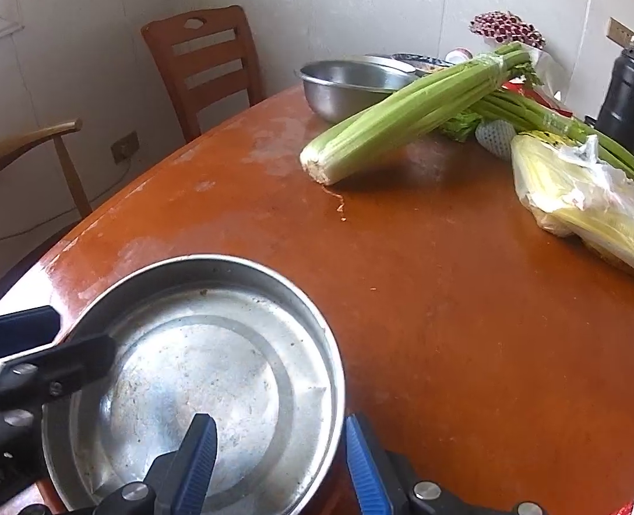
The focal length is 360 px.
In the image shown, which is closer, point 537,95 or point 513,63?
point 513,63

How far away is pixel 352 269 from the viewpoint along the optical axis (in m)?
0.245

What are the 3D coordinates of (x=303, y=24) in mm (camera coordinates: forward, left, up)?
(976, 20, 763)

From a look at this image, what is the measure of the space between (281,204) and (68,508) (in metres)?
0.262

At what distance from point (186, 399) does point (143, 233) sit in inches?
6.99

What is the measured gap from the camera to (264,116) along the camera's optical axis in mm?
456

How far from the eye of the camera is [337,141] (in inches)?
11.76

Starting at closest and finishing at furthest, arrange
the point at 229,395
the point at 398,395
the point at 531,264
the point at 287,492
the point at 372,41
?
the point at 287,492 < the point at 229,395 < the point at 398,395 < the point at 531,264 < the point at 372,41

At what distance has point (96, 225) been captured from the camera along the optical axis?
27.8 cm

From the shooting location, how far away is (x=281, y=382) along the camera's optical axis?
139 millimetres

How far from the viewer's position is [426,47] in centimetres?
89.6

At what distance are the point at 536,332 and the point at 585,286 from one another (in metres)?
0.104

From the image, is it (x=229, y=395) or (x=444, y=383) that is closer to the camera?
(x=229, y=395)

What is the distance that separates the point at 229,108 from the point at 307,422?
1251 millimetres

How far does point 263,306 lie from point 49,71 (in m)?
1.011

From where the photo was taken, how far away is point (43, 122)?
71.8 cm

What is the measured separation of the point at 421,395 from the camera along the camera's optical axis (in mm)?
178

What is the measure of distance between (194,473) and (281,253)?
0.186 meters

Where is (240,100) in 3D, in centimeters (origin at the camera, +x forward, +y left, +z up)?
(119.4, 25.6, 58.1)

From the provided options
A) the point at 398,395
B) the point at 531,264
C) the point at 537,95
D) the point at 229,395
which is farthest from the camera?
the point at 537,95

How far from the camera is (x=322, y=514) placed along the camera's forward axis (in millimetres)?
105

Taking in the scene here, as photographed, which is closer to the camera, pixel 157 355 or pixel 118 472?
pixel 118 472

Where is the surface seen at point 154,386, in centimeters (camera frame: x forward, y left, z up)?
(14.0, 7.2, -5.6)
